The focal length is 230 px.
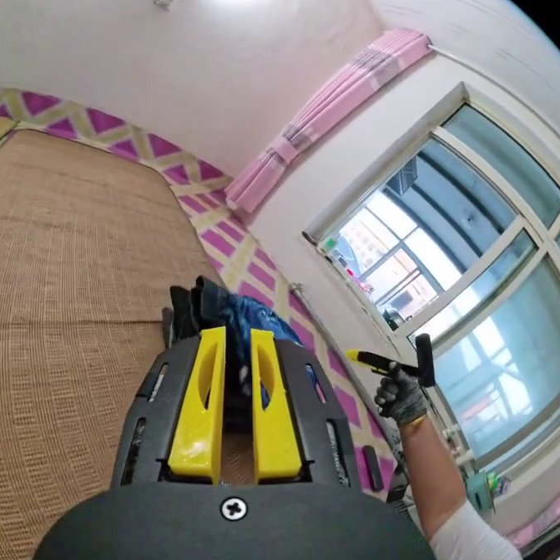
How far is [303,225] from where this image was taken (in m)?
1.874

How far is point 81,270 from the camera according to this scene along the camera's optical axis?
1.407ft

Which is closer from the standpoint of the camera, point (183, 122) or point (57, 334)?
point (57, 334)

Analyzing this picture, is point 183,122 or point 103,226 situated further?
point 183,122

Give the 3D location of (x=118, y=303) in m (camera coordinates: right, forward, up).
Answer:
(-0.370, 0.455, -0.040)

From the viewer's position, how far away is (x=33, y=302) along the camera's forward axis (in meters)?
0.284

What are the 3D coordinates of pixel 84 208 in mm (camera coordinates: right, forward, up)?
(-618, 591, 274)

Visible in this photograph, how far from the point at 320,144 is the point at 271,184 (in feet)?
1.819

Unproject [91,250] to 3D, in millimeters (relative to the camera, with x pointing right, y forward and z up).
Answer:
(-490, 497, 103)

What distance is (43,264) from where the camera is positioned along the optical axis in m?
0.351

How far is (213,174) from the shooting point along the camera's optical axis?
201.9 cm

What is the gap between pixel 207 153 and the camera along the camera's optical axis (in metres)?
1.849

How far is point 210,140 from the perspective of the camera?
69.44 inches

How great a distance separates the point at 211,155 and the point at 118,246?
1.622 m

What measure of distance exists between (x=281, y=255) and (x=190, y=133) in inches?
49.07

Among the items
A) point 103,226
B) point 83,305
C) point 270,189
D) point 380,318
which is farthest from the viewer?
point 270,189

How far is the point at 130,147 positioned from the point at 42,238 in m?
1.461

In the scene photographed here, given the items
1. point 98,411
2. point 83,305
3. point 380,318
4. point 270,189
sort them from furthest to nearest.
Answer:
point 270,189, point 380,318, point 83,305, point 98,411

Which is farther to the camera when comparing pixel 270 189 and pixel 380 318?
pixel 270 189

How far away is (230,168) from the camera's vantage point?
2060mm

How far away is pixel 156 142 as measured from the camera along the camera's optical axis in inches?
60.12

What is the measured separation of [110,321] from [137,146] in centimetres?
168.5

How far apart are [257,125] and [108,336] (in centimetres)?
205.3
